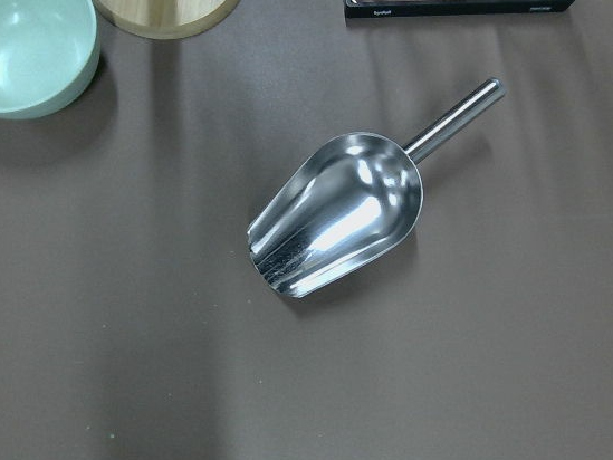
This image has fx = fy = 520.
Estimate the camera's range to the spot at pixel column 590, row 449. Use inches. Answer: I'd say 15.9 in.
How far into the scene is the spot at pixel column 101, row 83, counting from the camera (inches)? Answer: It's about 17.9 in away.
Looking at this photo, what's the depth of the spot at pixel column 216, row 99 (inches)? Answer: The camera is 17.9 in from the spot at pixel column 216, row 99.
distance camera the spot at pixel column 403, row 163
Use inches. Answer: Maybe 15.7 in.
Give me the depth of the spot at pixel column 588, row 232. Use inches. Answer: Its depth is about 17.3 in.
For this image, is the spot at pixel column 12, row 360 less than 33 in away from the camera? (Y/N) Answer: Y.
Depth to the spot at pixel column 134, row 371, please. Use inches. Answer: It's about 16.0 in away.
